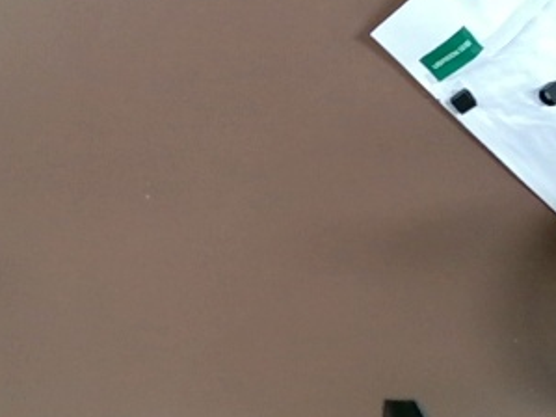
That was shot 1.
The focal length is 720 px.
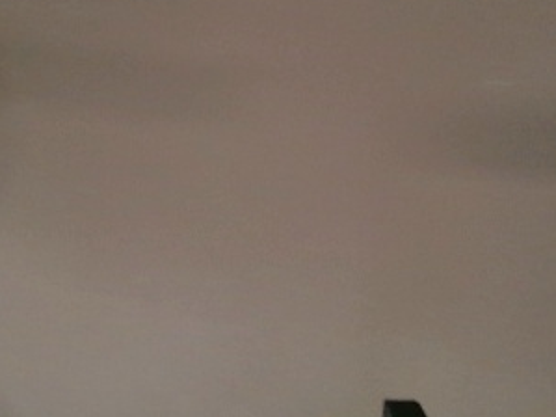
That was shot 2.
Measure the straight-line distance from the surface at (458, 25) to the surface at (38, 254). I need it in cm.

33.8 centimetres

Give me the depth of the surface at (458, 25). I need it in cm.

35.1 centimetres

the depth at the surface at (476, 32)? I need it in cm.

35.0 centimetres

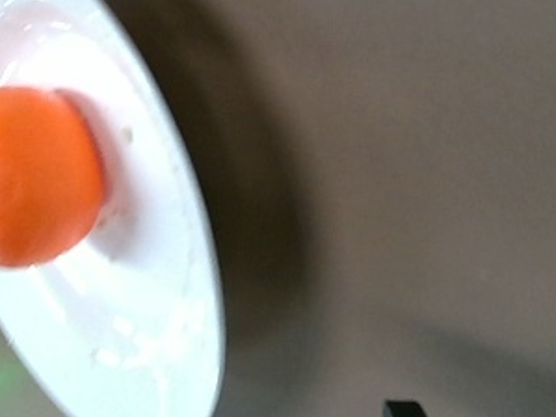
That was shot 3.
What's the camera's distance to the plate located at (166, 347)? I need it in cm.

26.5 centimetres

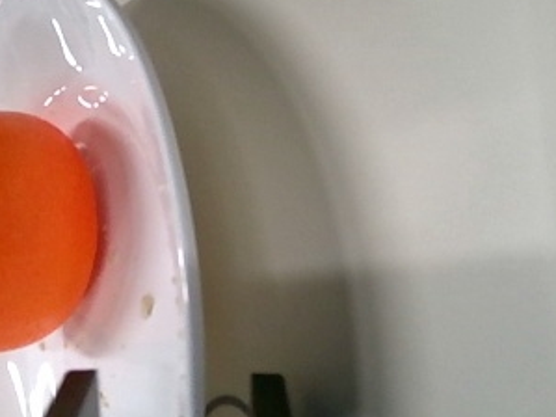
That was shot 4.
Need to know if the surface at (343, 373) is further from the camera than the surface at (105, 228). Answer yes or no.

no

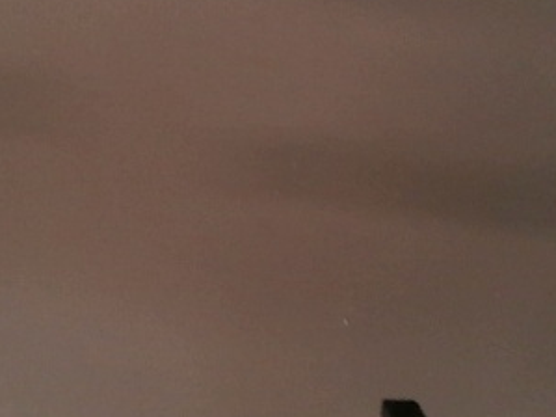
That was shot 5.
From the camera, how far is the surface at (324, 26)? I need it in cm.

34.4 centimetres

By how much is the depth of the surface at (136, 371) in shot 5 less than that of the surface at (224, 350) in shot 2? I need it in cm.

7.7 centimetres

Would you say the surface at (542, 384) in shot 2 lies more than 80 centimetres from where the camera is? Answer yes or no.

no

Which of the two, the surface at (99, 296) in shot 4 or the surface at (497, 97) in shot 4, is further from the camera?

the surface at (99, 296) in shot 4

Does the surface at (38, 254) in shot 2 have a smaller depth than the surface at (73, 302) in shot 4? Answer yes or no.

no

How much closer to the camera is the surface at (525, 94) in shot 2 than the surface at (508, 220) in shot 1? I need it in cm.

22.0 centimetres

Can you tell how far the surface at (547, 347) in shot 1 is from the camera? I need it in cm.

61.8 centimetres

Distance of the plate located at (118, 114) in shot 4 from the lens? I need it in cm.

20.9 centimetres

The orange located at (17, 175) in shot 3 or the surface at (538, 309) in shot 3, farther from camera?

the orange located at (17, 175) in shot 3

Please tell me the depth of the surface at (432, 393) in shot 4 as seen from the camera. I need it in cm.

13.3 centimetres

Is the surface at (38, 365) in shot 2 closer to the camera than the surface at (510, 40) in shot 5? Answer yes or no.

no

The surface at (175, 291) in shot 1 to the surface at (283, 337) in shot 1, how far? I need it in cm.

9.6 centimetres

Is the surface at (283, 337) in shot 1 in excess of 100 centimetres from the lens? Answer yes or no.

no

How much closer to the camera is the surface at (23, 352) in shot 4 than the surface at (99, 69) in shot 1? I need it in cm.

26.0 centimetres

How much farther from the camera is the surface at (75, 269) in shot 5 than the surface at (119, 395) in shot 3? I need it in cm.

11.2 centimetres

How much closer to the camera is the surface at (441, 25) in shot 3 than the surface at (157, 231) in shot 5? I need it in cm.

23.6 centimetres

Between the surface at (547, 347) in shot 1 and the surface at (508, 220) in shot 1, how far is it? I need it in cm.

11.8 centimetres

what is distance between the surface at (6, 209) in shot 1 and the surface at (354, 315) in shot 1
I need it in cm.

28.9 centimetres

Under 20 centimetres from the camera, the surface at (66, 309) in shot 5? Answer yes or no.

no

